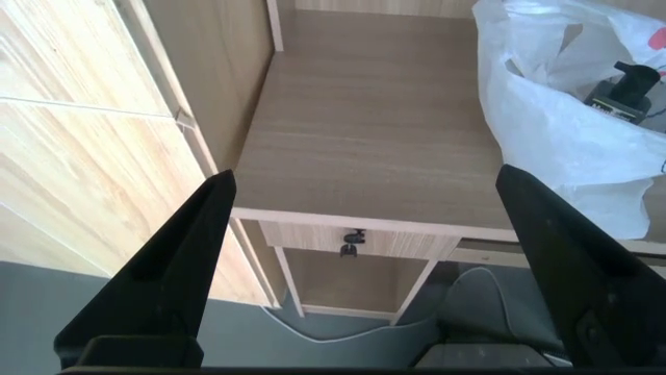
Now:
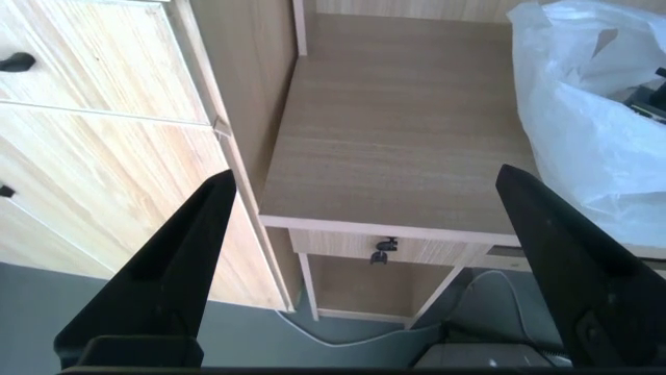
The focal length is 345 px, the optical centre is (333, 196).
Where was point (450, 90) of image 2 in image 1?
[423, 85]
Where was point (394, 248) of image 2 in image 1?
[362, 240]
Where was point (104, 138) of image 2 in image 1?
[72, 130]
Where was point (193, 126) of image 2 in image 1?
[156, 118]
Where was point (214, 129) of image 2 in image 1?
[177, 121]
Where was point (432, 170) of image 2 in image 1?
[400, 163]
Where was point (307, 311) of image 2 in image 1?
[292, 308]
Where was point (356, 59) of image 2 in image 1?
[332, 55]
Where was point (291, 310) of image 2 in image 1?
[277, 307]
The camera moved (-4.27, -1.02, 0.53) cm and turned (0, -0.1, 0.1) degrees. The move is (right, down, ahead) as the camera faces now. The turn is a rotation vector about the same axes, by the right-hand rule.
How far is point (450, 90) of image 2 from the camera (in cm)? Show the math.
Match in image 1: (423, 85)
Lens distortion: small
Corrected for the turn = (423, 85) rotated by (0, 0.1, -0.1) degrees = (423, 85)
Disparity in x = 423 - 450 = -27 px
Pixels from centre = 423 - 333 = 90 px
Depth = (focal length * move right - pixels from centre * move ahead) / disparity = (345 * (-4.27) - 90 * 0.53) / (-27) = (-1473.15 - 47.7) / (-27) = -1520.85 / (-27) = 56.3 cm
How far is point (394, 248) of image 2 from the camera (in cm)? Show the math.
Match in image 1: (362, 240)
Lens distortion: small
Corrected for the turn = (362, 240) rotated by (0, 0.1, -0.1) degrees = (363, 240)
Disparity in x = 363 - 394 = -31 px
Pixels from centre = 363 - 333 = 30 px
Depth = (focal length * move right - pixels from centre * move ahead) / disparity = (345 * (-4.27) - 30 * 0.53) / (-31) = (-1473.15 - 15.9) / (-31) = -1489.05 / (-31) = 48.0 cm
